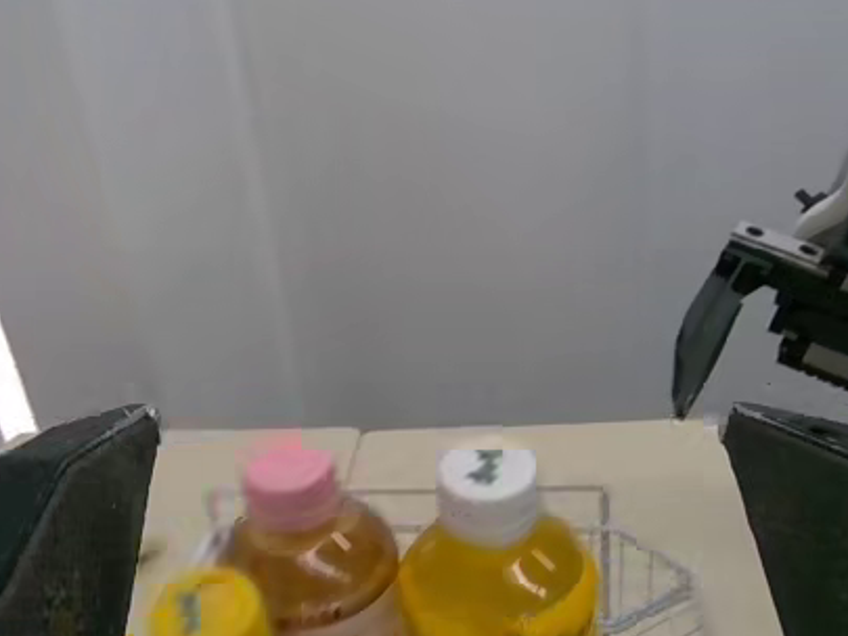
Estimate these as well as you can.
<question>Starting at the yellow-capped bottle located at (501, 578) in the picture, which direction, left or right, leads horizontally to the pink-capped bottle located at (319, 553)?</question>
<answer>left</answer>
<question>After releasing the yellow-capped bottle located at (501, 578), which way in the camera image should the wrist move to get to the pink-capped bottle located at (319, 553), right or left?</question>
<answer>left</answer>
